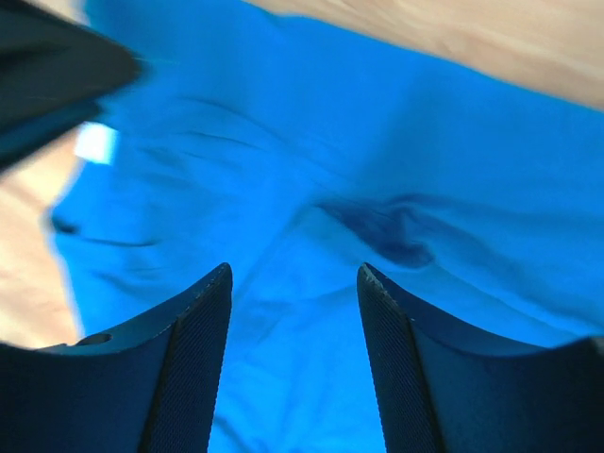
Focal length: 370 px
The distance between the lens and the blue shirt at [472, 142] is 16.9 cm.
From the lens, the point at [89, 240] is about 26.4 cm away.
Between the point at [237, 154] and the point at [484, 78], the one that lies farther from the camera is the point at [237, 154].
